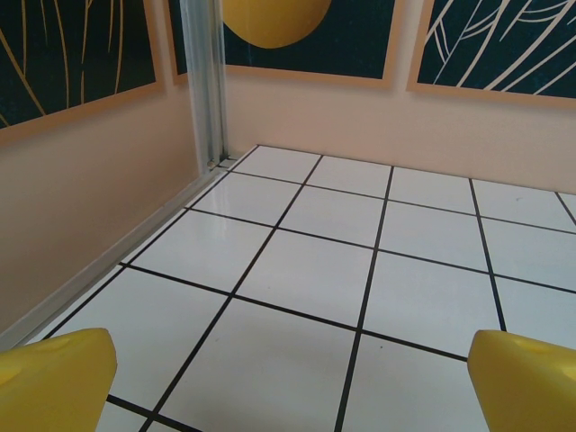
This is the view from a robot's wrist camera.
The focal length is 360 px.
Q: Now find how far the spot at pixel 351,373 is from the spot at pixel 320,125.
1: 0.36 metres
2: 0.74 metres
A: 1
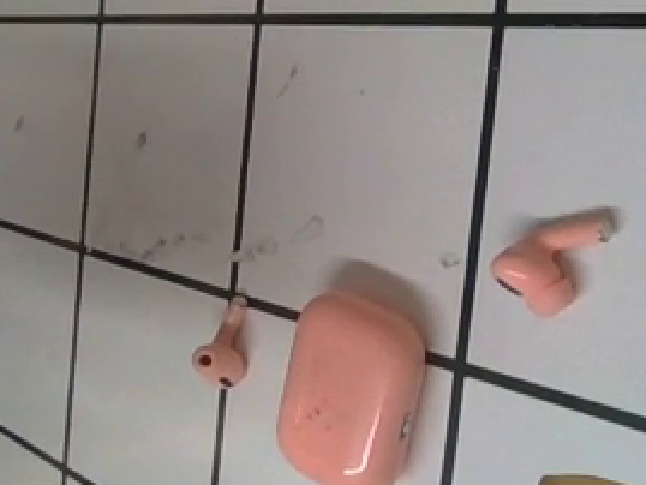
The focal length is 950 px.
Q: Now find how far the spot at pixel 306,58 is from the spot at pixel 289,183.
1: 0.09 metres
2: 0.02 metres
3: 0.04 metres
A: 3
